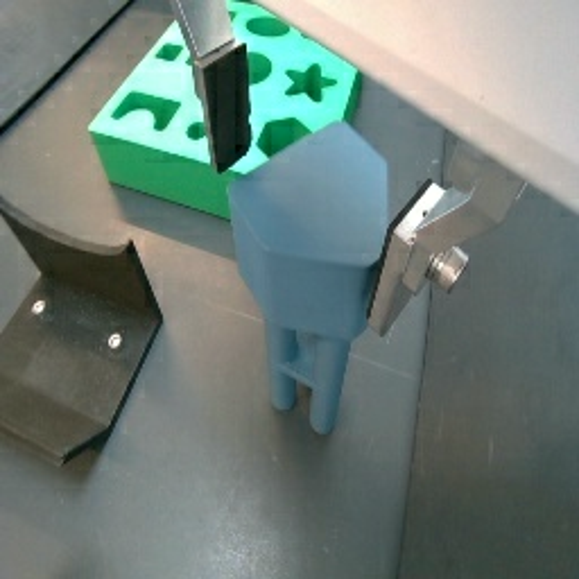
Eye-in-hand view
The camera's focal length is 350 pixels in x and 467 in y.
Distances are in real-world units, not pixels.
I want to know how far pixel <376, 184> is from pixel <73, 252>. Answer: Approximately 228 mm.
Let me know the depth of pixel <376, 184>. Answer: Approximately 148 mm.
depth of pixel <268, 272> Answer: Approximately 139 mm.
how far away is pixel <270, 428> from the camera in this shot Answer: Approximately 254 mm.
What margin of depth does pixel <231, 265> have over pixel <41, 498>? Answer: Approximately 86 mm.
